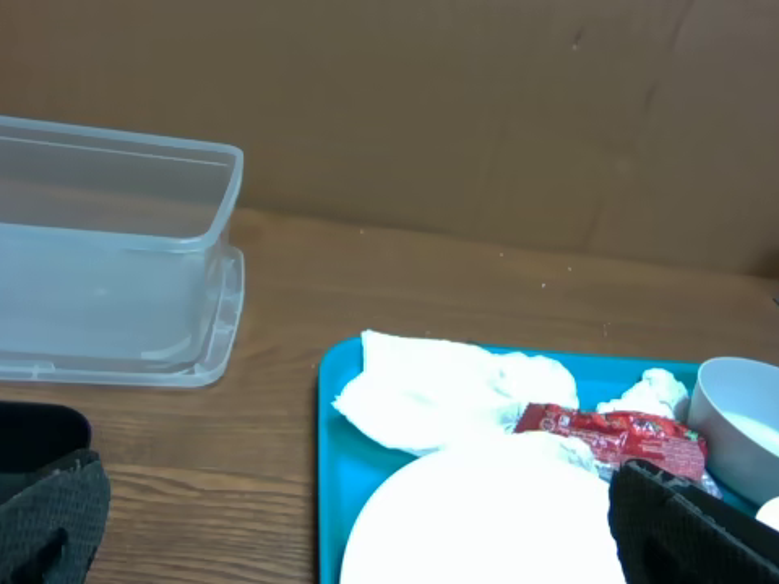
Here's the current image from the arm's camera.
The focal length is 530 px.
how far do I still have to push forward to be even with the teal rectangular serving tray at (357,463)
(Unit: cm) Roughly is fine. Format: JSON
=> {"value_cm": 16}
